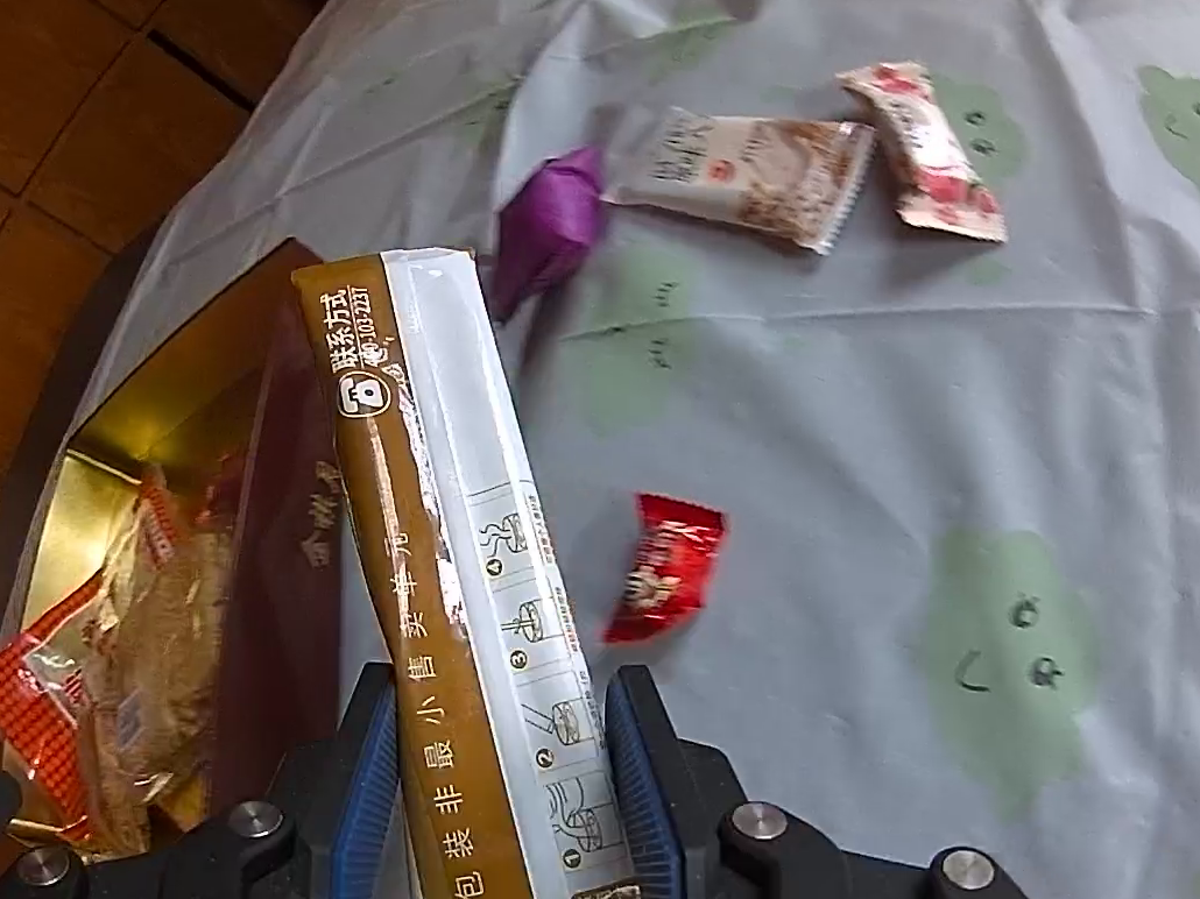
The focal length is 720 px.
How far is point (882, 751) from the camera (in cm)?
14.0
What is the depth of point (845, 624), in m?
0.157
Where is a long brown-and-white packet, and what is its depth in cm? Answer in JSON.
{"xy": [456, 563], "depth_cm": 12.2}
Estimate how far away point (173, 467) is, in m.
0.416
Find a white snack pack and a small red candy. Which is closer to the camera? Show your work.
White snack pack: pixel (740, 175), depth ~ 20.8 cm
Small red candy: pixel (661, 570), depth ~ 17.5 cm
Compare the depths: 17.5 < 20.8
Answer: small red candy
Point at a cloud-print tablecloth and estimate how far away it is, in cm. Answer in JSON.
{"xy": [1043, 376], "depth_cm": 14.6}
